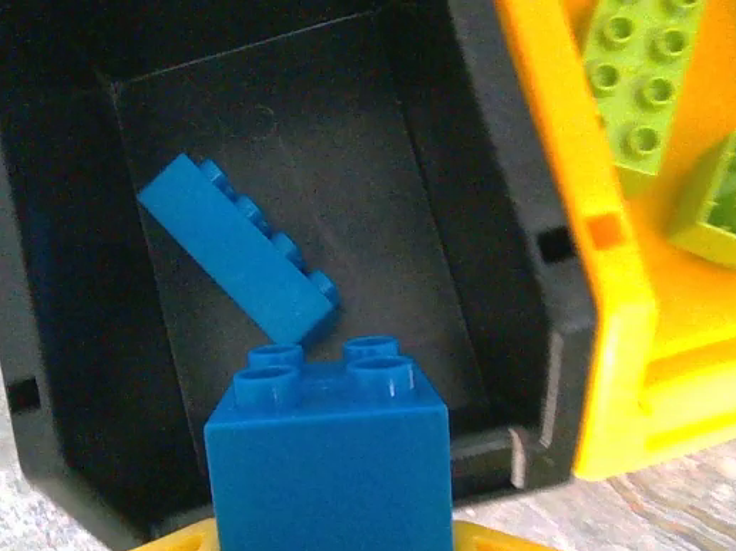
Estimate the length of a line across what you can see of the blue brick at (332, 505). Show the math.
Real span ≈ 3.1 cm
Edges: (217, 514), (449, 496)
Apparent span = √((449 − 217)² + (514 − 496)²) = 233 px
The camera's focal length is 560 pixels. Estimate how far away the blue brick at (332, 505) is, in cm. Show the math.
Depth = focal length × real span / apparent span = 560 × 3.1 / 233 = 7.5 cm
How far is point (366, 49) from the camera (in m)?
0.20
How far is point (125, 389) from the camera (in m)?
0.15
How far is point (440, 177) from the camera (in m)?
0.17
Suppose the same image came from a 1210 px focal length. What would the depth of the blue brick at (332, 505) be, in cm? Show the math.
Depth = focal length × real span / apparent span = 1210 × 3.1 / 233 = 16.1 cm
